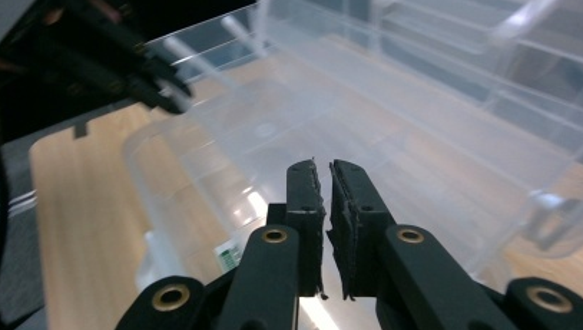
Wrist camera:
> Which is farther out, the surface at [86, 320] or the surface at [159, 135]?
I think the surface at [159, 135].
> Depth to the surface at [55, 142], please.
The camera is 480 millimetres from the surface at [55, 142].
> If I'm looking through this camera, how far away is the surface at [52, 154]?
I'd estimate 460 millimetres.
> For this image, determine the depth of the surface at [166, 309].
55 millimetres from the camera.
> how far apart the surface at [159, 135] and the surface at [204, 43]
Straight line: 114 millimetres.
